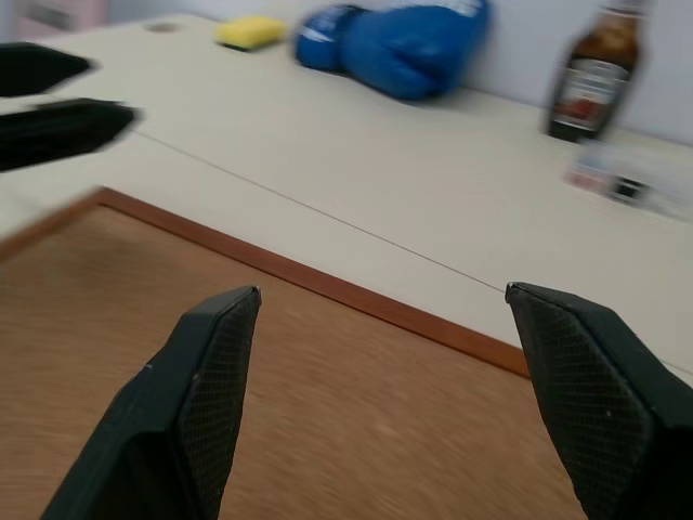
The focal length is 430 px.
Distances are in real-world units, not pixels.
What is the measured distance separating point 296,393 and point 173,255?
0.135 m

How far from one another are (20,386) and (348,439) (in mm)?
158

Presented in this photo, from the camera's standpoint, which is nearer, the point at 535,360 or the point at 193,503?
the point at 193,503

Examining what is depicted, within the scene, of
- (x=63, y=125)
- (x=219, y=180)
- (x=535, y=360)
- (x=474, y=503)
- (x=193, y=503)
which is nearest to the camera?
(x=193, y=503)

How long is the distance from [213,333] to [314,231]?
0.827 ft

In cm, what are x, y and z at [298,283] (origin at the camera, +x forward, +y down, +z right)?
(26.8, 1.4, -2.7)

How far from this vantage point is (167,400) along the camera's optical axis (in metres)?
0.060

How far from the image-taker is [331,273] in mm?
287

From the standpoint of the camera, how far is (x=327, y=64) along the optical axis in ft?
1.979

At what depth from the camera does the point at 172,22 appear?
77.1 centimetres

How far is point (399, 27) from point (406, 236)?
0.326m

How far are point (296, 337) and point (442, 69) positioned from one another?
1.352 feet

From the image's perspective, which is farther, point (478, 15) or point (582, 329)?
point (478, 15)

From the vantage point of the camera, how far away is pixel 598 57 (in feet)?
1.448

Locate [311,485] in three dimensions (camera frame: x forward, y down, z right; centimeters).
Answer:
(17.7, 9.3, -1.3)

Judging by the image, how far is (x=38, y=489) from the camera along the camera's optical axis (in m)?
0.168

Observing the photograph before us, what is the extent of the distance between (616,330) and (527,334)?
2.5 centimetres

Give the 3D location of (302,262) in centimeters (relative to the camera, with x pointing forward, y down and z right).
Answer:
(29.4, 0.1, -2.7)

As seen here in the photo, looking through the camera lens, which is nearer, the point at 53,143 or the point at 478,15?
the point at 53,143

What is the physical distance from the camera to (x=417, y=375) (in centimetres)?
22.3

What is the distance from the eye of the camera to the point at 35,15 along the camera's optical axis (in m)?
0.832

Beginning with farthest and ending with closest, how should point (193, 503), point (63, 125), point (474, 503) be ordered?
point (63, 125) → point (474, 503) → point (193, 503)

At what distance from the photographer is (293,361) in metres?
0.224
